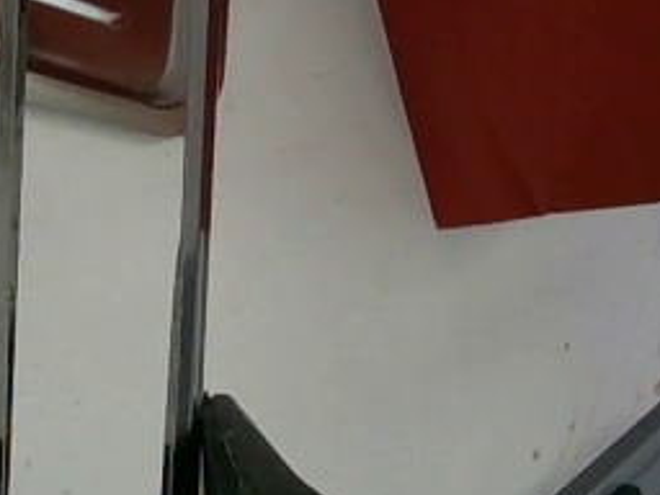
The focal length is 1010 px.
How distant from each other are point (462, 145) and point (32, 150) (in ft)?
0.792

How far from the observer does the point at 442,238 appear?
1.801 feet

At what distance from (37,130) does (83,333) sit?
0.075 metres

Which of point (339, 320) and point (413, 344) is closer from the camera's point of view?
point (339, 320)

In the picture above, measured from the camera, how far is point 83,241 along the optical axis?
357mm

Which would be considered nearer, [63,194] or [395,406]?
[63,194]

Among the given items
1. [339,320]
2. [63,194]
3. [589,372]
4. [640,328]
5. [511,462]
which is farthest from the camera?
[640,328]

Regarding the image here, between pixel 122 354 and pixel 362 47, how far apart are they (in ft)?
0.684

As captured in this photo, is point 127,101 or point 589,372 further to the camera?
point 589,372

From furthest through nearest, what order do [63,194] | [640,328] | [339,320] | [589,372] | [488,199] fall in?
1. [640,328]
2. [589,372]
3. [488,199]
4. [339,320]
5. [63,194]

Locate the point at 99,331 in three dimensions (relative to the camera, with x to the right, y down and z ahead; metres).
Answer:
(-0.085, 0.031, 0.362)

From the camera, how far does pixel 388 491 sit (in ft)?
1.653

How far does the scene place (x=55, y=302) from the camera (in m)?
0.346

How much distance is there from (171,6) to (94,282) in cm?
11.7

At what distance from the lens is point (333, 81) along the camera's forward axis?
1.569ft

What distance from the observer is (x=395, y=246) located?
0.516 meters

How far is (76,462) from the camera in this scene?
1.153ft

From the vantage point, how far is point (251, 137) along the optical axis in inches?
16.97

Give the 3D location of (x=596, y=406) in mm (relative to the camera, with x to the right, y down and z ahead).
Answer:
(170, 103, 694)

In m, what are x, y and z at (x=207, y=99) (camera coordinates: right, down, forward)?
(-0.049, -0.059, 0.399)

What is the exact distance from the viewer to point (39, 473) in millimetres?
340

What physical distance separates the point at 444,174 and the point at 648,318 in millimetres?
305

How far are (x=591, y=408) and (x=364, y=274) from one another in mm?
262
